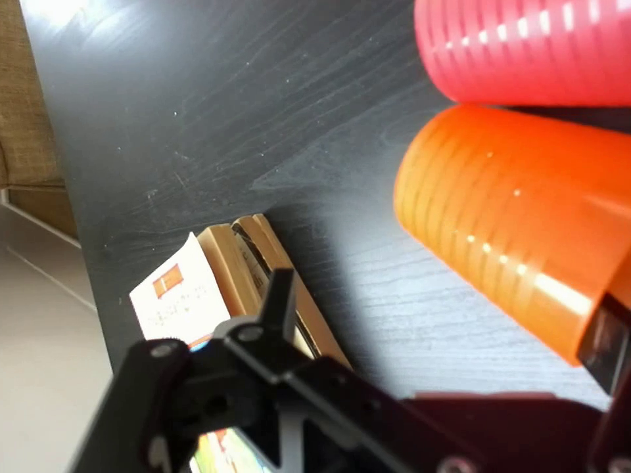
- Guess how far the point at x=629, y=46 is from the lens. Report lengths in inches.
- Its depth is about 4.8 inches.
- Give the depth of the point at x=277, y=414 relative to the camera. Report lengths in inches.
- Approximately 3.9 inches.
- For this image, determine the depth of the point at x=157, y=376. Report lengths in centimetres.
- Roughly 10.0 centimetres.
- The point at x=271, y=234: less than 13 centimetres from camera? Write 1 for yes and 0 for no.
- 0
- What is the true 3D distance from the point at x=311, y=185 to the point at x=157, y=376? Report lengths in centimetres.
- My estimate is 19.8 centimetres.
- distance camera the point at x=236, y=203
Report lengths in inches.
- About 13.2 inches from the camera.
